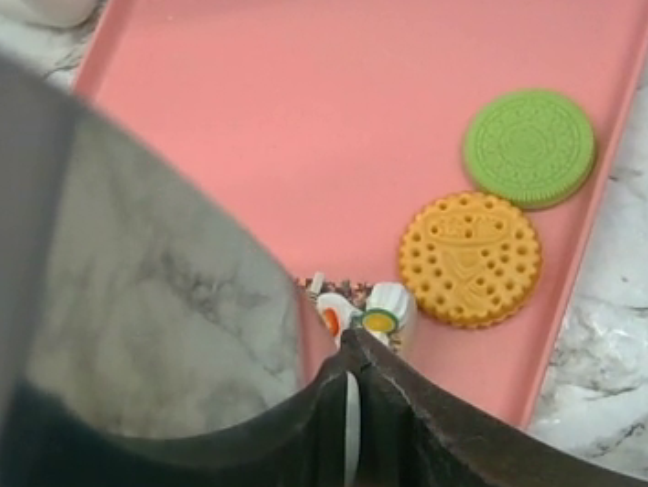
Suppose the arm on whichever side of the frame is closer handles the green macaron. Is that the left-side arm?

no

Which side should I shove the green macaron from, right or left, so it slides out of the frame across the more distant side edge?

right

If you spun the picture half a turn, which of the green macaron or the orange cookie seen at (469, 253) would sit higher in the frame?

the orange cookie

